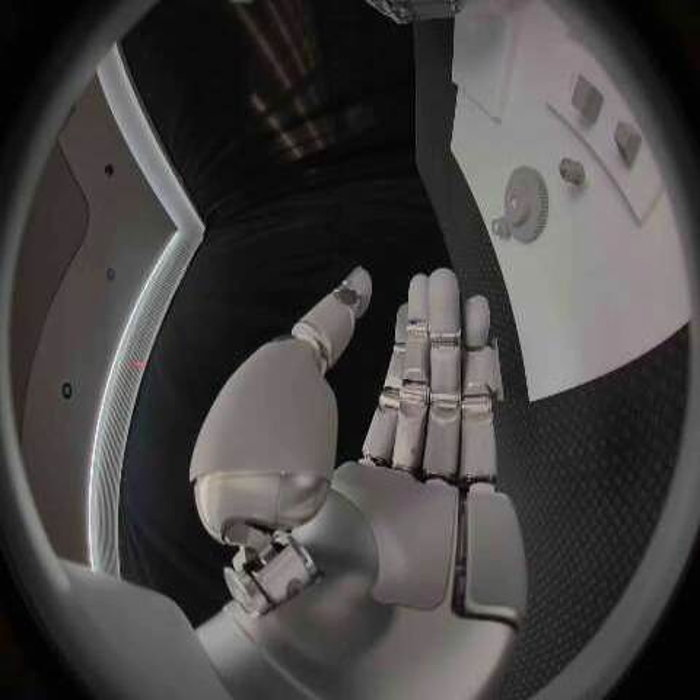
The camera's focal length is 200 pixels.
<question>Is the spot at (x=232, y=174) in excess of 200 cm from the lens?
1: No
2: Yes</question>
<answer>1</answer>
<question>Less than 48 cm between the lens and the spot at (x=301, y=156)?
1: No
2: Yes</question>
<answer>1</answer>
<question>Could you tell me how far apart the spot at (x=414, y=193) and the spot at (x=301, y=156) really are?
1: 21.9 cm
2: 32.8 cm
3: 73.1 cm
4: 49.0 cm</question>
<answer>3</answer>
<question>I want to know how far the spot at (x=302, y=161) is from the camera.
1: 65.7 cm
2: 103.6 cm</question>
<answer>2</answer>
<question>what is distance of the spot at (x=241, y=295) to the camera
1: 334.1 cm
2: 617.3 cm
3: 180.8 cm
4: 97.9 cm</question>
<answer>4</answer>
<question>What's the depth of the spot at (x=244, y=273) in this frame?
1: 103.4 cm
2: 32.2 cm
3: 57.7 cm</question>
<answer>1</answer>
